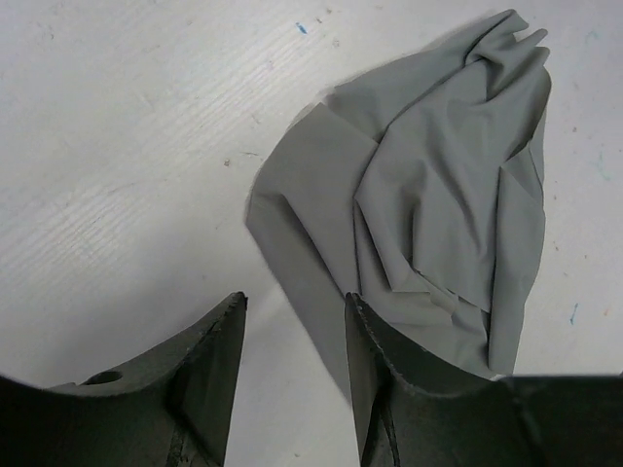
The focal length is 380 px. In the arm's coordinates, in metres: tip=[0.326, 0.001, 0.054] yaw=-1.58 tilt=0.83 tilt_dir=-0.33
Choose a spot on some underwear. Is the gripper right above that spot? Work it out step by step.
Underwear: at (438, 204)
Where the gripper would land: (270, 279)
Offset right in the picture ~ 0.102 m
Offset up in the picture ~ 0.038 m
Picture right, in the arm's axes = (cos(yaw), sin(yaw)) = (cos(-1.58), sin(-1.58)) = (-0.009, -1.000)
Picture up, in the arm's axes = (-sin(yaw), cos(yaw)) = (1.000, -0.009)
Move = offset right * picture right + offset up * picture up = 0.102 * (-0.009, -1.000) + 0.038 * (1.000, -0.009) = (0.037, -0.102) m
New position = tip + move = (0.326, 0.001) + (0.037, -0.102) = (0.363, -0.101) m
Length of the move = sqrt(0.037**2 + (-0.102)**2) = 0.109 m
Lined up (within 0.02 m)? 0.109 >= 0.02, so no
